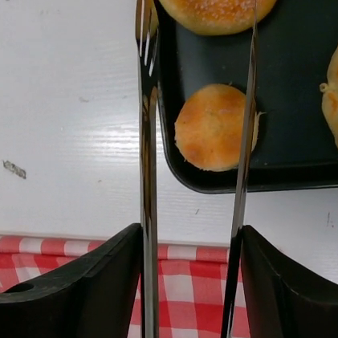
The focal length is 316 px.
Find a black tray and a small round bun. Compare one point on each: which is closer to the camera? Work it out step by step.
Black tray: pixel (300, 164), depth ~ 26.5 cm
Small round bun: pixel (213, 127), depth ~ 23.7 cm
Comparison: 23.7 < 26.5
Answer: small round bun
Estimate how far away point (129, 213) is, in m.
0.31
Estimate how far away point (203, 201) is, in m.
0.29
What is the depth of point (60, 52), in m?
0.29
